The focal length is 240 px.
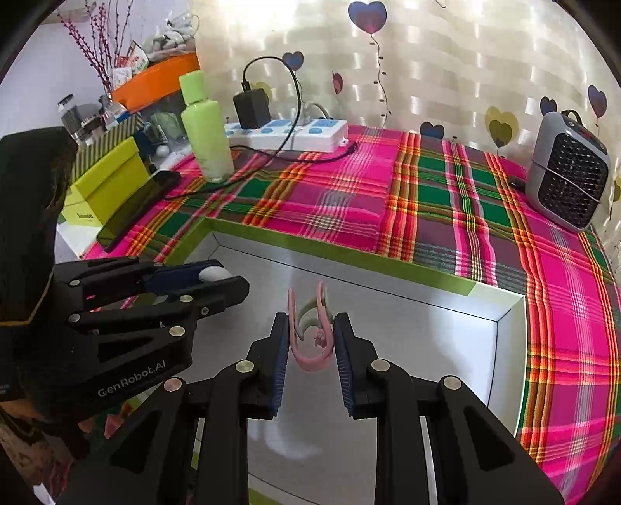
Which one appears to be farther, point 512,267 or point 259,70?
point 259,70

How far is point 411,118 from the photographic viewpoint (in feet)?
1.08

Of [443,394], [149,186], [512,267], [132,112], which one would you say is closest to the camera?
[443,394]

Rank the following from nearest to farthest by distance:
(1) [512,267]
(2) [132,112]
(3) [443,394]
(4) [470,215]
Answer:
(3) [443,394]
(1) [512,267]
(4) [470,215]
(2) [132,112]

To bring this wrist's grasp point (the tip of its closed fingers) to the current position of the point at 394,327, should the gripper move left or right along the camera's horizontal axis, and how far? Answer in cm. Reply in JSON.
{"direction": "right", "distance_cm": 5.2}

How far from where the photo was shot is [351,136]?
0.33 metres

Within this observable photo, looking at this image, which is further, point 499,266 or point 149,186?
point 149,186

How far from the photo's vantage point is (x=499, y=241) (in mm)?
172

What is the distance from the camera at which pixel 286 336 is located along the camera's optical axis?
4.09 inches

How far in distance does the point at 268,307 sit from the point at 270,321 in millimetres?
11

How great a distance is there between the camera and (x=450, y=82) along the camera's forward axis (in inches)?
10.02

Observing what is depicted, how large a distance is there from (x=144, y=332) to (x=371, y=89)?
446 millimetres

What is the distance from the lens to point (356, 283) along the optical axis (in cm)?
16.0

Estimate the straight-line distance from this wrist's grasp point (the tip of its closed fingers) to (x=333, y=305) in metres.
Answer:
0.03

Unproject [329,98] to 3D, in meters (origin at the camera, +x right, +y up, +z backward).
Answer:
(0.039, 0.307, -0.376)

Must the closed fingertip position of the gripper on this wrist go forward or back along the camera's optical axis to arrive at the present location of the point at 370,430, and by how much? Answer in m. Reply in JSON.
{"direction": "back", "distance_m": 0.026}

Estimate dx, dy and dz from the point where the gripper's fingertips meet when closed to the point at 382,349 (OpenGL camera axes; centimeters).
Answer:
(4.3, -1.7, -0.4)

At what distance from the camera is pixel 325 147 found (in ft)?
0.97

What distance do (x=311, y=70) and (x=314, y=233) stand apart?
0.37 metres

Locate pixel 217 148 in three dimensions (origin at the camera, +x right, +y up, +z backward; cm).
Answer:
(-11.5, 14.0, -26.0)

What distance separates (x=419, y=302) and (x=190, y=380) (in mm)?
163

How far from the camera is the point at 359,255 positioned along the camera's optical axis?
139mm

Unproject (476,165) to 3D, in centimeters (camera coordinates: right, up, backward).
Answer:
(23.7, 13.5, -25.8)

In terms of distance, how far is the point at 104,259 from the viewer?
124 mm

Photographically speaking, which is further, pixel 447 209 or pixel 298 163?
pixel 298 163

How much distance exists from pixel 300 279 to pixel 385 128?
1.136ft

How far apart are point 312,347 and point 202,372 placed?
0.09 metres
